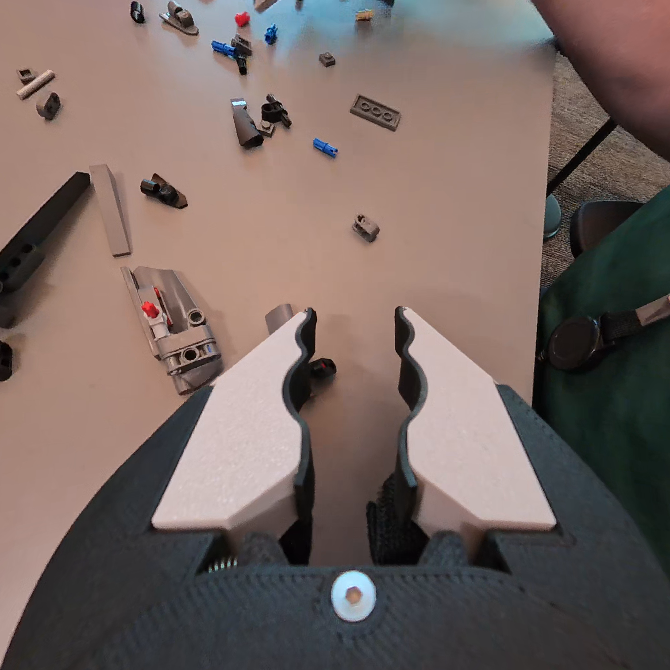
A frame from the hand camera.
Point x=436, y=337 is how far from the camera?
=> 111 millimetres
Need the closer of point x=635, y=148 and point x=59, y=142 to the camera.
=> Point x=59, y=142
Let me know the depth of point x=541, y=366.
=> 209 millimetres
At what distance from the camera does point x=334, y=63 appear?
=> 255 millimetres
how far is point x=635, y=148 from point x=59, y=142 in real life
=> 1928 millimetres
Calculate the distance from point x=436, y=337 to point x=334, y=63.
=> 239 millimetres
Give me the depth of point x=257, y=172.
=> 217 millimetres
